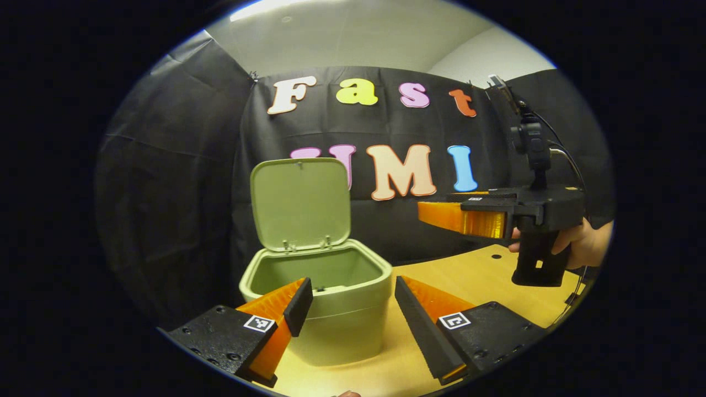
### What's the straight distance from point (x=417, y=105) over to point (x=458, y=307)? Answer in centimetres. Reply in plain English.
Roughly 103.8 centimetres.

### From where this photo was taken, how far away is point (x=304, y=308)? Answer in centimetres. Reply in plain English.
That's 10.8 centimetres.

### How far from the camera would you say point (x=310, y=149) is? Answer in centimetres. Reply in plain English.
Its depth is about 77.4 centimetres.

